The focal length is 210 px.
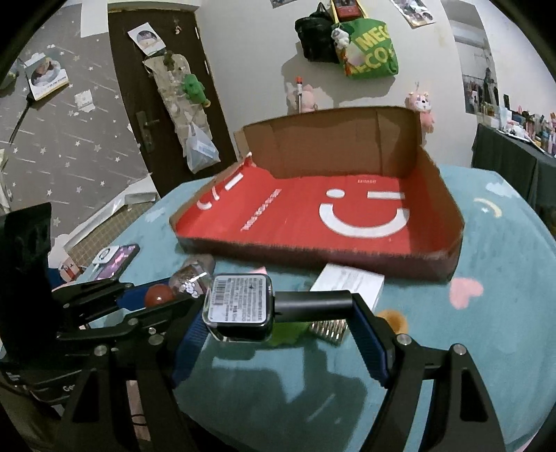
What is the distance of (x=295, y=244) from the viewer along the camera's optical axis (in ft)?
0.883

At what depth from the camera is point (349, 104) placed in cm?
107.9

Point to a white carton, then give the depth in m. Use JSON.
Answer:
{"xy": [348, 282], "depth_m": 0.180}

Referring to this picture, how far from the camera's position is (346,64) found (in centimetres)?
80.9

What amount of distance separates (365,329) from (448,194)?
174mm

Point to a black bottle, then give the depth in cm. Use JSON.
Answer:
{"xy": [238, 303], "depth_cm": 9.9}

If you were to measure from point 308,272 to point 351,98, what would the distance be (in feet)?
4.254

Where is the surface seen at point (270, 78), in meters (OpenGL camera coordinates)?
(-0.056, 1.105, -1.139)

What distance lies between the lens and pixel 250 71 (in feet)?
3.741

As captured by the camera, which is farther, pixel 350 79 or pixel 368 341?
pixel 350 79

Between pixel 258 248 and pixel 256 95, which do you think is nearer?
pixel 258 248

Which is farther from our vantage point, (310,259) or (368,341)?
(310,259)

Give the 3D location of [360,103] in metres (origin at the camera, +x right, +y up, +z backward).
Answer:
(0.506, 0.854, -1.044)

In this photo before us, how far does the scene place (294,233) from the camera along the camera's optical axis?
0.289 metres

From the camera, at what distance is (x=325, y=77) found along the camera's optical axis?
1.010 metres

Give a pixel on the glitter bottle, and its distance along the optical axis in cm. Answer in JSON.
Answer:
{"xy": [193, 275], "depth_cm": 14.3}

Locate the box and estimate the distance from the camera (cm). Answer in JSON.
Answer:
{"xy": [330, 146], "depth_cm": 37.7}

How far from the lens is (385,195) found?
318 millimetres

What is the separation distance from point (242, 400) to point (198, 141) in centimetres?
132.8

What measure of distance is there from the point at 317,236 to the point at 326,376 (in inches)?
6.84

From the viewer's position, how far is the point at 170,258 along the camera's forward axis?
0.323 meters
